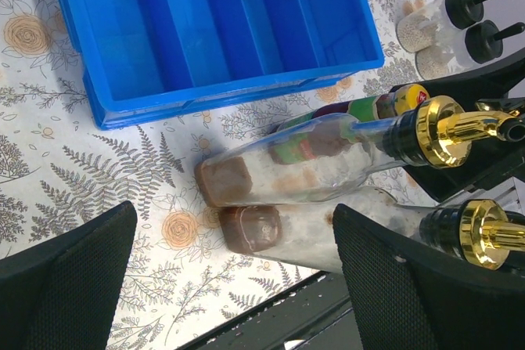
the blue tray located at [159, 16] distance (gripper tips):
270 millimetres
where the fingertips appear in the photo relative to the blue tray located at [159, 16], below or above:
below
